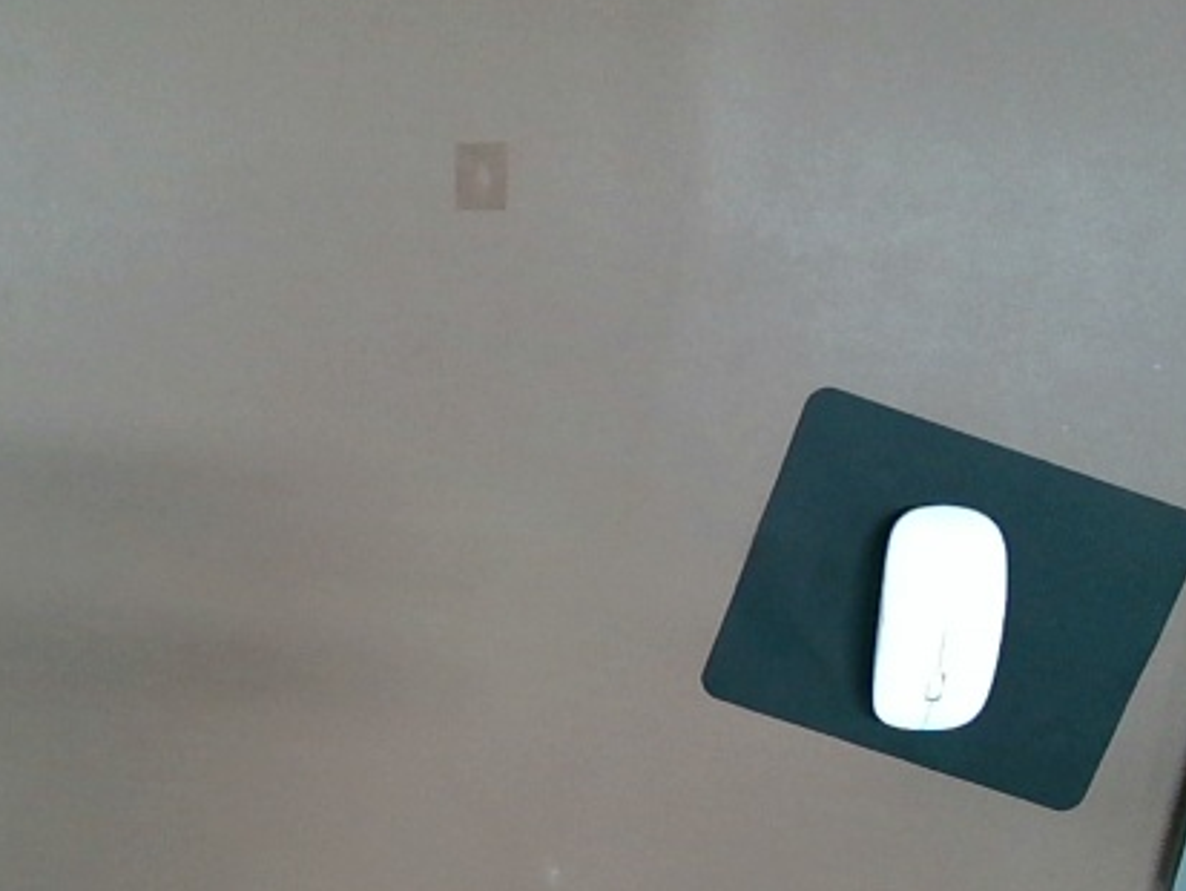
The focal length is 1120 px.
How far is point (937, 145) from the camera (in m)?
0.507
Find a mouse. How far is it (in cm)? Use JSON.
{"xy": [946, 553], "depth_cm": 52.1}
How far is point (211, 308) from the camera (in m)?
0.533
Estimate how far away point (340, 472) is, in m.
0.546
